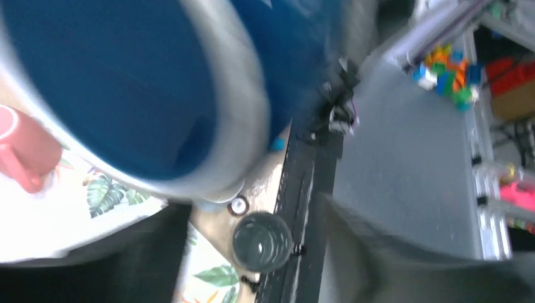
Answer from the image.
Input: Looking at this photo, what's the depth of the leaf-print tray near (209,281) in centimeters? Return JSON.
Output: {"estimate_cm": 43.3}
Input: How far is the fingertip position from the pink mug near (30,148) in centimeters? Return JSON.
Output: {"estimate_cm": 37.8}
Input: Does the leaf-print tray near (209,281) lie left or right of the jaws? Return JSON.
Output: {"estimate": "left"}
